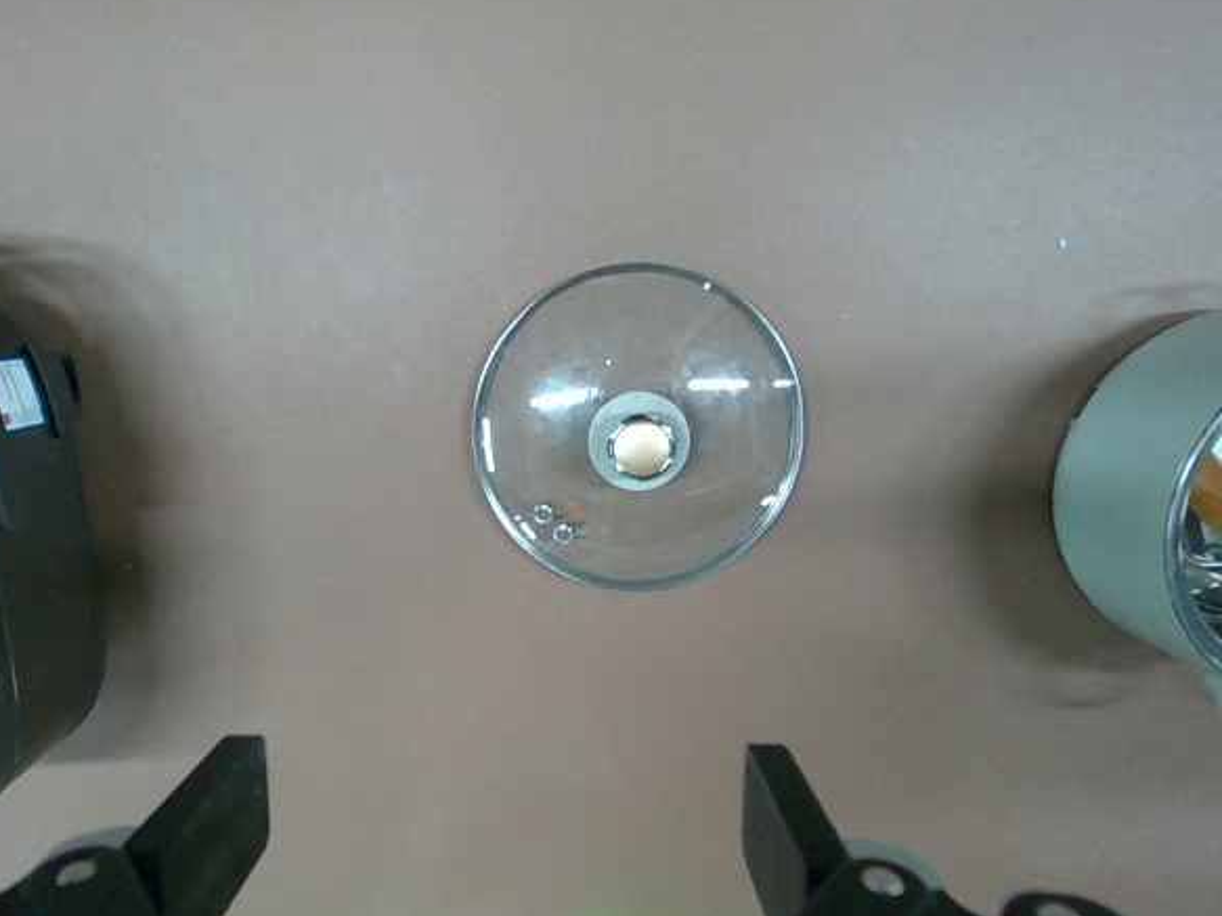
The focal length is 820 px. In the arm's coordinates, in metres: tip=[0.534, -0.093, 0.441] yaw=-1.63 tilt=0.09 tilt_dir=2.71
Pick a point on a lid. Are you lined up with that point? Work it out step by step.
Lid: pixel (638, 420)
Where the gripper would land: (564, 461)
Gap right in the image ≈ 0.051 m
Gap up in the image ≈ 0.034 m
Image right, in the arm's axes = (cos(yaw), sin(yaw)) = (cos(-1.63), sin(-1.63)) = (-0.059, -0.998)
Image up, in the arm's axes = (-sin(yaw), cos(yaw)) = (0.998, -0.059)
Move = gap right × image right + gap up × image up = 0.051 × (-0.059, -0.998) + 0.034 × (0.998, -0.059) = (0.031, -0.053) m
New position = tip + move = (0.534, -0.093) + (0.031, -0.053) = (0.565, -0.146) m
Distance to move = √(0.031² + (-0.053)²) = 0.061 m
Lined up (within 0.02 m)? 0.061 ≥ 0.02, so no
